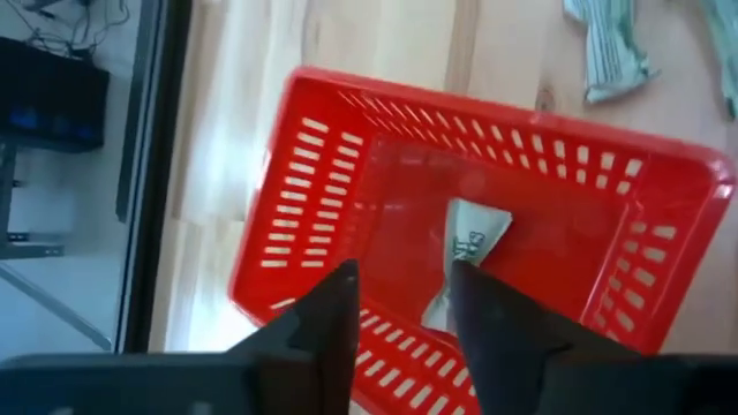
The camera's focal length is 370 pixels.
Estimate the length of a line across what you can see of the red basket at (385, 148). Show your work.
Real size ≈ 15.3 cm
Opposite edges: (249, 219), (677, 307)
Apparent size = √((677 - 249)² + (307 - 219)²) = 437 px
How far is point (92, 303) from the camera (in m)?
2.014
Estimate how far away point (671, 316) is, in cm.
9.2
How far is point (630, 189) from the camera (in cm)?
12.8
